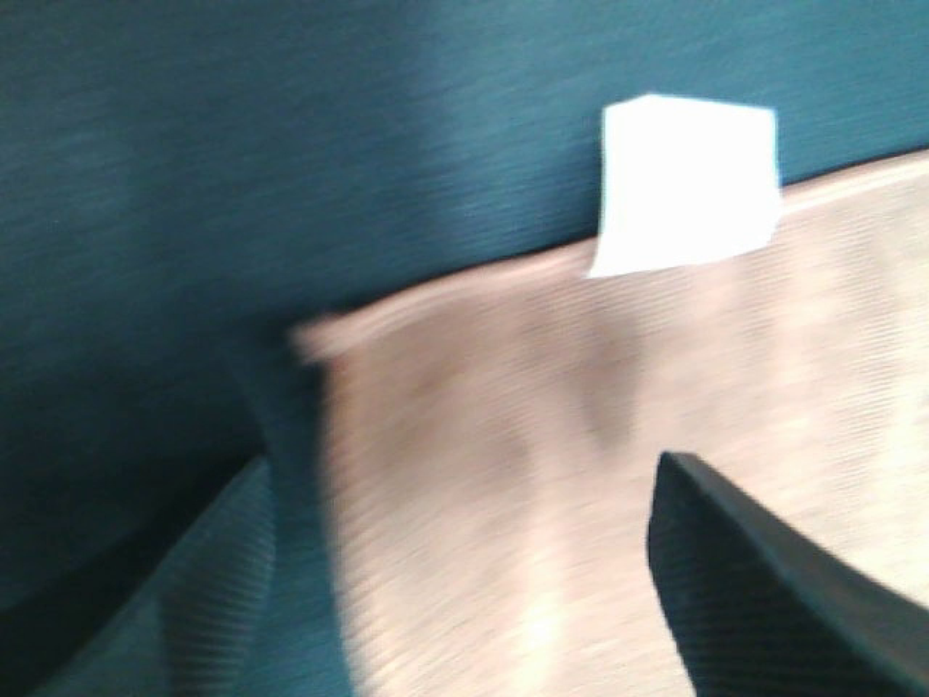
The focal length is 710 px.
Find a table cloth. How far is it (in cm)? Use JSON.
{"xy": [291, 144], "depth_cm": 10.9}
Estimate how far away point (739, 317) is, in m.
0.141
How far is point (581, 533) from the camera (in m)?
0.141
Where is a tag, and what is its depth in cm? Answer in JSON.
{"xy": [684, 183], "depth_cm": 13.0}
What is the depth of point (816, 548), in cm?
8.9
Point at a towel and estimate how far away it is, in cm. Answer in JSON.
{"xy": [581, 394], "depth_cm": 13.4}
